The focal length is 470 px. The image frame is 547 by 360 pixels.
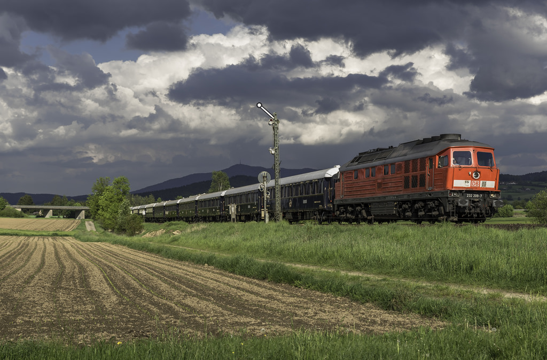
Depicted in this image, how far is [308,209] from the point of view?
37.5m

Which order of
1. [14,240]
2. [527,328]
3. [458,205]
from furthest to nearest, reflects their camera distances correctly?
[14,240] → [458,205] → [527,328]

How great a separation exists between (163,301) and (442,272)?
759cm

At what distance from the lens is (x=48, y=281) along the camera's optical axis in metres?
14.1

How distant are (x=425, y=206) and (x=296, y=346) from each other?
20.1 meters

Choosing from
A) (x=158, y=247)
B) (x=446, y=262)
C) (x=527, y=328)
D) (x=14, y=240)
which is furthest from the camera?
(x=14, y=240)

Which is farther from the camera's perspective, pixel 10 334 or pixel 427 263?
pixel 427 263

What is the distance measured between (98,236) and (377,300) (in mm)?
54506

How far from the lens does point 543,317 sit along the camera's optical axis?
24.3 ft

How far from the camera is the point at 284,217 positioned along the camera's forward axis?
43.4m

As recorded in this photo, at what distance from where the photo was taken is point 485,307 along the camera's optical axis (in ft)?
27.6

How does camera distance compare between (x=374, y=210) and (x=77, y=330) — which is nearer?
(x=77, y=330)

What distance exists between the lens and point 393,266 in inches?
564

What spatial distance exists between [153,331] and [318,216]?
97.0ft

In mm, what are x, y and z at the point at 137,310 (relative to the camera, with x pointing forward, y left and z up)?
(9336, 2727, -2615)

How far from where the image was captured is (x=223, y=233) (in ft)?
102

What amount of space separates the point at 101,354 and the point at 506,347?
521cm

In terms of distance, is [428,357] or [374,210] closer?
[428,357]

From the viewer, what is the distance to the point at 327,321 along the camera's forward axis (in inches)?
326

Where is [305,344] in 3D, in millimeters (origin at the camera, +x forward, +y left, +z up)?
(6062, -421, -2143)

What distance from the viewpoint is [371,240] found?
1825cm

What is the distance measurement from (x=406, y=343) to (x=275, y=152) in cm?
2720

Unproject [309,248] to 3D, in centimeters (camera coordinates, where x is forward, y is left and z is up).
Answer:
(1841, -141, -270)
